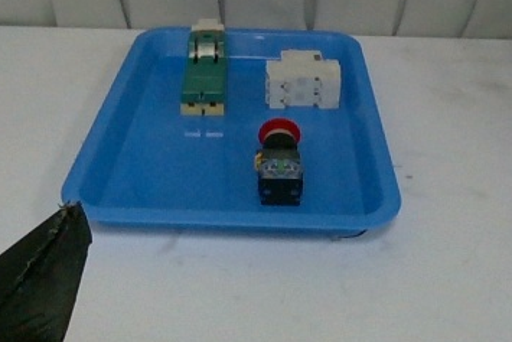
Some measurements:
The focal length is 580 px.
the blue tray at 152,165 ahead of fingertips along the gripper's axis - 13.5 in.
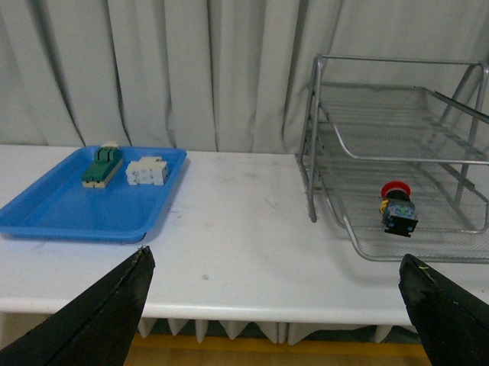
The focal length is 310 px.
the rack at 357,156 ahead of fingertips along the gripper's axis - 11.7 in.
